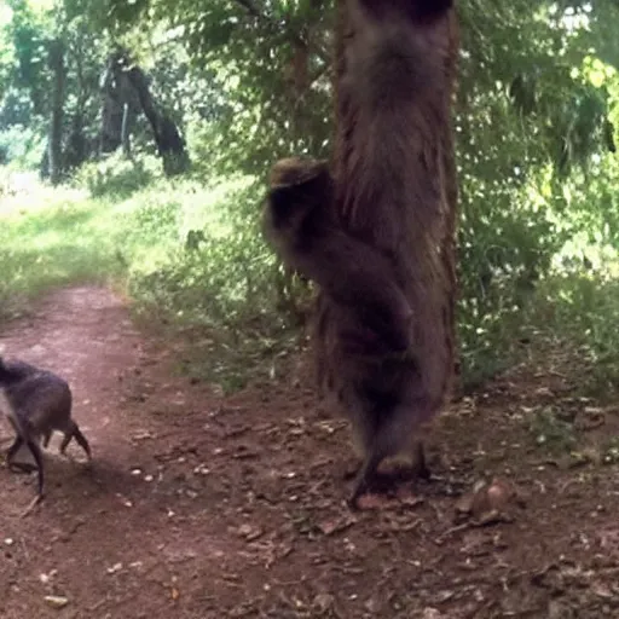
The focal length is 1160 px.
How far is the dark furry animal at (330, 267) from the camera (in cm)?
187.1
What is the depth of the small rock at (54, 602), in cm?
281.1
